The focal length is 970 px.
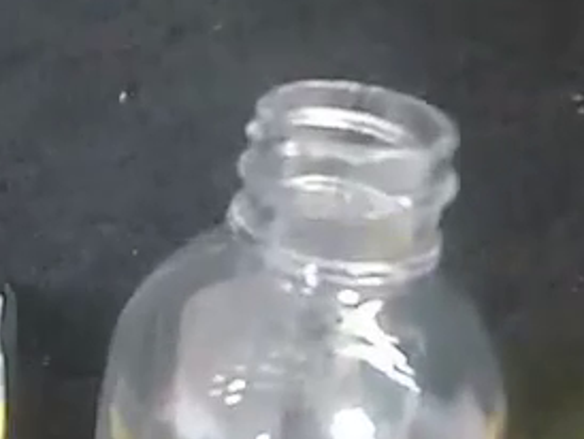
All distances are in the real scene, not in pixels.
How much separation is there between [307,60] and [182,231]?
2.6 cm

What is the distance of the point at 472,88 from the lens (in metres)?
0.12

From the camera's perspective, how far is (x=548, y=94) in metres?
0.12

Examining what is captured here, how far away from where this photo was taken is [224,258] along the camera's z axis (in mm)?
111

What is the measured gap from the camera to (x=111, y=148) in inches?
4.49

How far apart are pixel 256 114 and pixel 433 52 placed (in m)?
0.02

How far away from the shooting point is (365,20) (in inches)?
4.44

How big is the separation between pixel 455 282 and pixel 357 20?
38 mm

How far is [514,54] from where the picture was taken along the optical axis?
11.8cm

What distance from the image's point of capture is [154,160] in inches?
4.55

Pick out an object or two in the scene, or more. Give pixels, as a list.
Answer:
- uncapped clear bottle (295, 420)

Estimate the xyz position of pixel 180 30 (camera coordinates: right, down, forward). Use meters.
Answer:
(-0.013, -0.021, 0.109)

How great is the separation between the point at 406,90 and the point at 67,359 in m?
0.06

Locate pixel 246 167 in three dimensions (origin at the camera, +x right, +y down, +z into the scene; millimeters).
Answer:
(-5, -6, 113)

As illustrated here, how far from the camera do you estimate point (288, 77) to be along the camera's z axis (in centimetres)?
11.4
